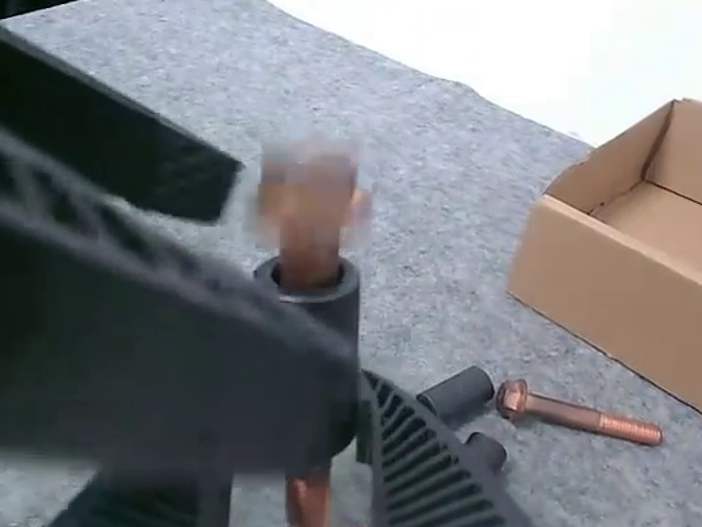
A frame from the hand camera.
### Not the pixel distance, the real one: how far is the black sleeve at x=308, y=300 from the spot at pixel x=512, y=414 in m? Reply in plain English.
Straight-line distance, the black sleeve at x=308, y=300 to the spot at pixel x=512, y=414: 0.206 metres.

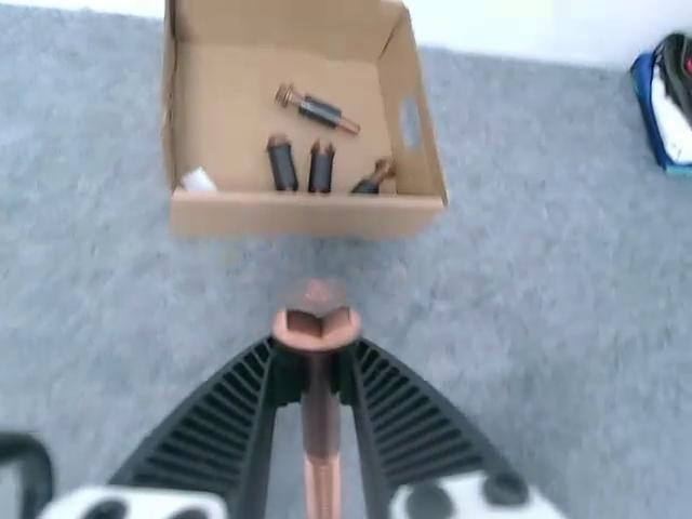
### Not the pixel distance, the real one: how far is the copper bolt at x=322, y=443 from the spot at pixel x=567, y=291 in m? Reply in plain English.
Straight-line distance, the copper bolt at x=322, y=443 to the spot at pixel x=567, y=291: 0.331 metres.

